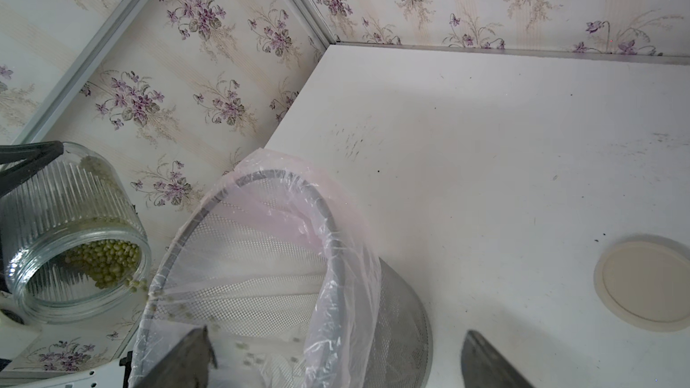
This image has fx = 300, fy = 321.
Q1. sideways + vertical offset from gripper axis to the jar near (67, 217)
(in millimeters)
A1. 184 millimeters left; 29 millimeters down

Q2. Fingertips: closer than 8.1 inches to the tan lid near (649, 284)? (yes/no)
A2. No

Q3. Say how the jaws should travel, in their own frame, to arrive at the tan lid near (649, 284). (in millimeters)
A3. 326 millimeters right; 145 millimeters down; 171 millimeters forward

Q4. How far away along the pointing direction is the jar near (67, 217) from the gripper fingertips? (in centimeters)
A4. 10.9 centimeters

